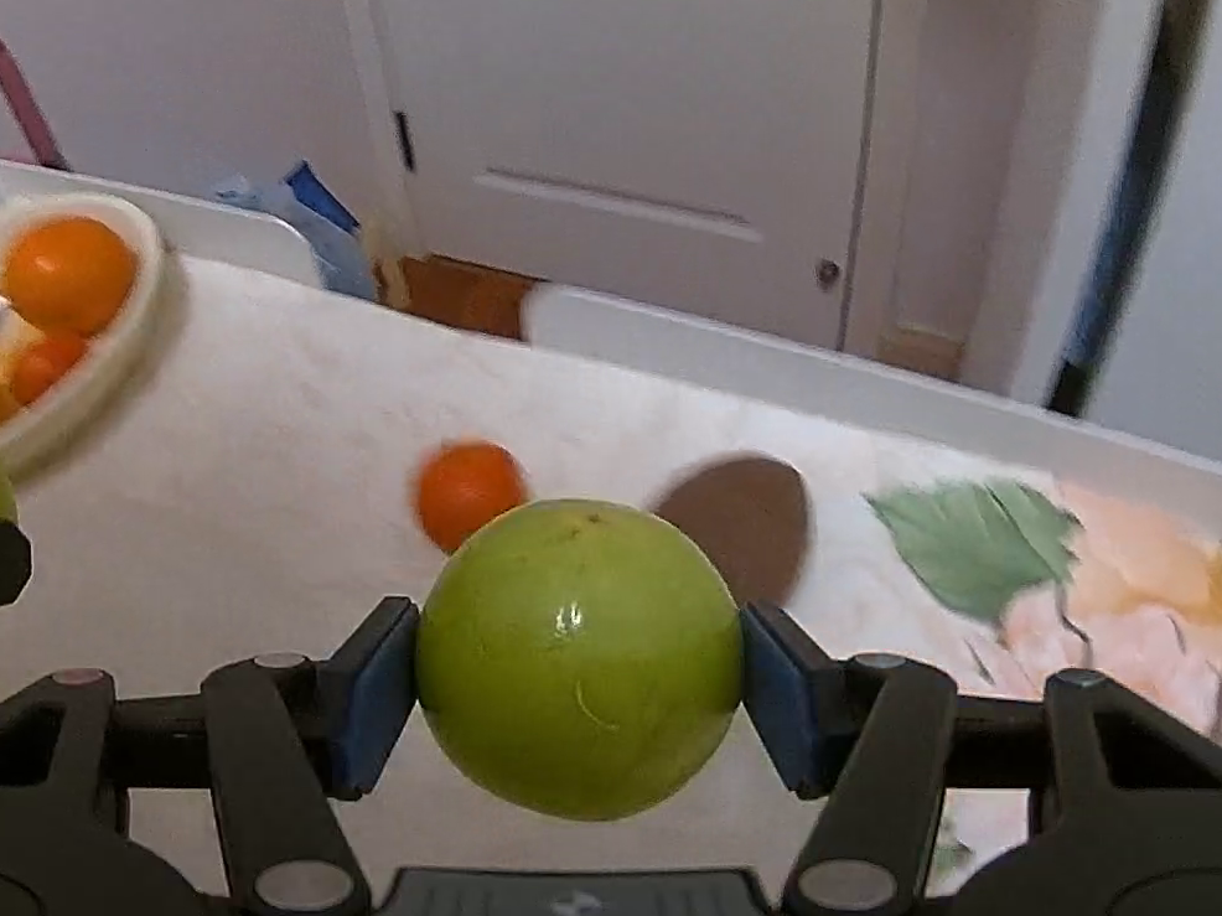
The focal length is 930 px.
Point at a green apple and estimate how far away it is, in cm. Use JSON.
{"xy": [576, 641], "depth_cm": 11.5}
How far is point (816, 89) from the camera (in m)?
1.115
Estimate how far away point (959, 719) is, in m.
0.084
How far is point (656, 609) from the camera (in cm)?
11.8
